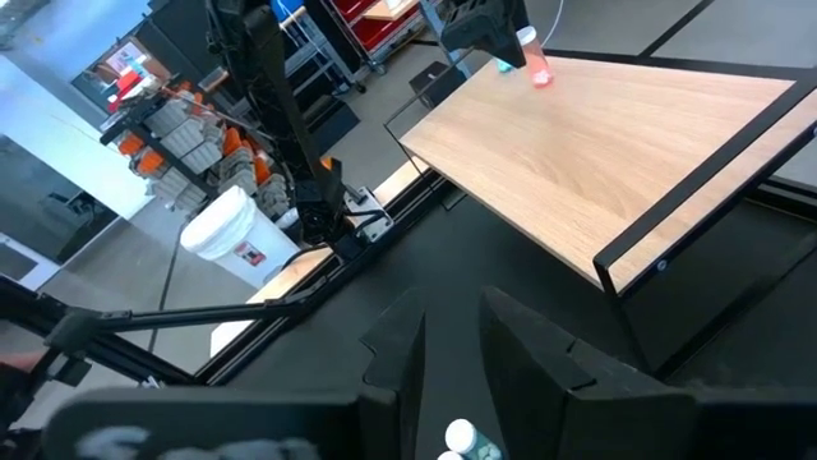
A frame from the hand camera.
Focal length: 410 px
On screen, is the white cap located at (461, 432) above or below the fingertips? Below
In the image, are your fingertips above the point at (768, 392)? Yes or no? Yes
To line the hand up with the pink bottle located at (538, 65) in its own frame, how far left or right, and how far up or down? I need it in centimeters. 13.1 right and 6.9 up
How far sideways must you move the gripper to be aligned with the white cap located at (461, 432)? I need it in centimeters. 3.2 right
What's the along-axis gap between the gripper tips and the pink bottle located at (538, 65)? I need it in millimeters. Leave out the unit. 397
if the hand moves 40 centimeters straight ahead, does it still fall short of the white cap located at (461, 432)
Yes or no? No
